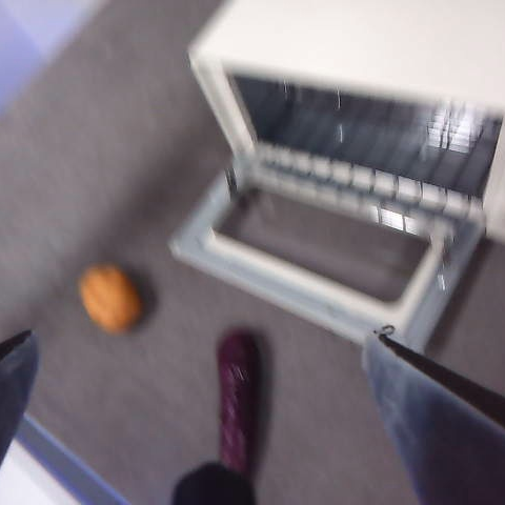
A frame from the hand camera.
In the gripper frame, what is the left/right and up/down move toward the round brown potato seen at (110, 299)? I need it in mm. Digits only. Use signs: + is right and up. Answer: [-110, -176]
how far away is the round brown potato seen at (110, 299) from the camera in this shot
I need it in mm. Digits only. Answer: 543
